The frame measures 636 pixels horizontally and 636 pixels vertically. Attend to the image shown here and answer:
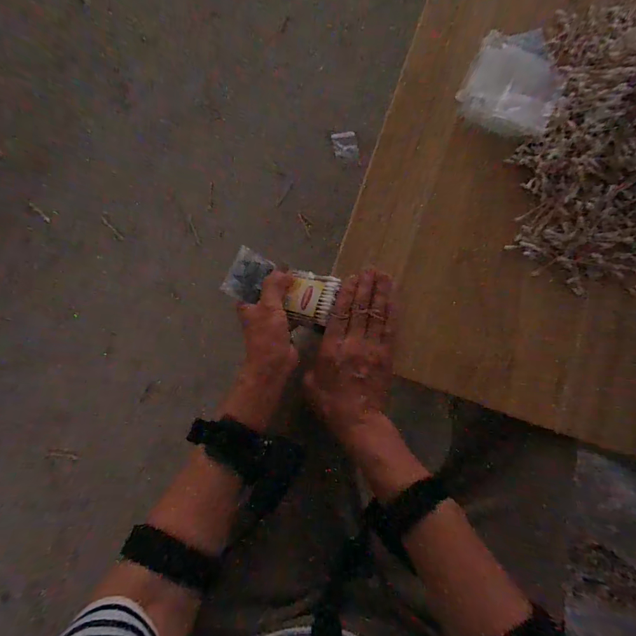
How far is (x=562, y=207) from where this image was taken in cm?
43.3

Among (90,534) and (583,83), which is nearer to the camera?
(90,534)

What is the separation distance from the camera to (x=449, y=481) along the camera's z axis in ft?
1.07

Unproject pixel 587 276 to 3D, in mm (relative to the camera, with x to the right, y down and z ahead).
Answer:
(318, -49, 427)

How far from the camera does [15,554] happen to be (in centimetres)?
23.2

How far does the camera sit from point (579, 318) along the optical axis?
42.4cm

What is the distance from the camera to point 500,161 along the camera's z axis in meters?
0.45

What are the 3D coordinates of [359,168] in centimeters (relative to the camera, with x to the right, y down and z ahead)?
(4.9, -18.0, 43.6)

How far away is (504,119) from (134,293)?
469 mm

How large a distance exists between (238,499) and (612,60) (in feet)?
2.15

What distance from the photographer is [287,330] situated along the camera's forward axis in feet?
1.26

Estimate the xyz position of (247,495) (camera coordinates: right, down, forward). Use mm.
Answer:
(-65, 164, 333)

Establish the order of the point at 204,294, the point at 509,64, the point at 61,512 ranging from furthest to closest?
the point at 509,64
the point at 204,294
the point at 61,512

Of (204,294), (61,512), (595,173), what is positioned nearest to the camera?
(61,512)

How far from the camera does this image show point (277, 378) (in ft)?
1.21

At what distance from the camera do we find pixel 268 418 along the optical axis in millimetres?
358

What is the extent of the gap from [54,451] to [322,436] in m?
0.22

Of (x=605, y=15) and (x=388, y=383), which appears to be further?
(x=605, y=15)

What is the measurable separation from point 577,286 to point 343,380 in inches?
11.87

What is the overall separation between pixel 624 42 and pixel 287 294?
0.52 m

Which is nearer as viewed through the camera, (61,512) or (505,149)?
(61,512)

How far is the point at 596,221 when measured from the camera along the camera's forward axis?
0.42 meters

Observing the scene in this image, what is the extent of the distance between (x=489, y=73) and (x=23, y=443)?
61.2cm
